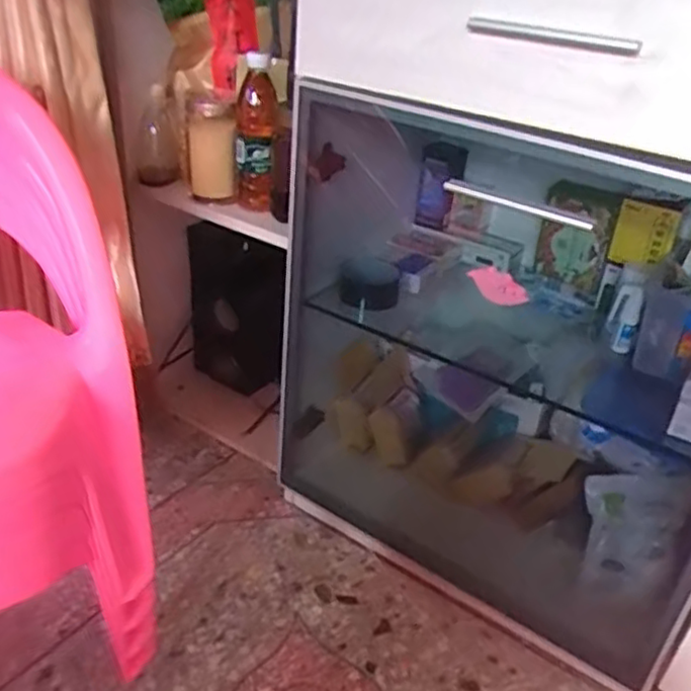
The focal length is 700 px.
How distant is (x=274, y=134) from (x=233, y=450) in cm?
54.5

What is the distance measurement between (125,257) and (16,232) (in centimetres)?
16.2

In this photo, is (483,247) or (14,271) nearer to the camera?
(14,271)

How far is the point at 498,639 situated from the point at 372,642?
171 millimetres

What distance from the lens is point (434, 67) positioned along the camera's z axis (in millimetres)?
713

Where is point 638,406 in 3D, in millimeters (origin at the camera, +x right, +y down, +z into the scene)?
(357, 74, 849)

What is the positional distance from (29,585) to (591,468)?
702 mm

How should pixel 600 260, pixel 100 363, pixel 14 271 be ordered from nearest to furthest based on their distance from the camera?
pixel 100 363 → pixel 14 271 → pixel 600 260

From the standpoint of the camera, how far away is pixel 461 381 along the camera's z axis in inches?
43.85

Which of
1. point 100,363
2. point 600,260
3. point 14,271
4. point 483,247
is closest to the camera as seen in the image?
point 100,363

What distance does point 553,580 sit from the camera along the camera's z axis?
94.9 centimetres

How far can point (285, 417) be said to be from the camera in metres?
1.097

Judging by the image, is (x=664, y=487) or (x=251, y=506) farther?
(x=251, y=506)

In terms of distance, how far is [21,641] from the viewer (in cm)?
88.1

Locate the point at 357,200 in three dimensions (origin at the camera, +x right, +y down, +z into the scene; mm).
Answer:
(19, -228, 1103)

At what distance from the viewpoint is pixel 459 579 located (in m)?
1.023

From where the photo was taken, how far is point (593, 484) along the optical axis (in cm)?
91.4

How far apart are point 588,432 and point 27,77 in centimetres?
83.9

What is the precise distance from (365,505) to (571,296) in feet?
1.465

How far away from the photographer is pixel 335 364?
3.496ft

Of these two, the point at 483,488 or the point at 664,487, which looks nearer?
the point at 664,487

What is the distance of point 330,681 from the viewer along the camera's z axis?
0.883m

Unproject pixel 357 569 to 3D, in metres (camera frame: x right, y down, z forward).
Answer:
(0.018, 0.331, 1.031)
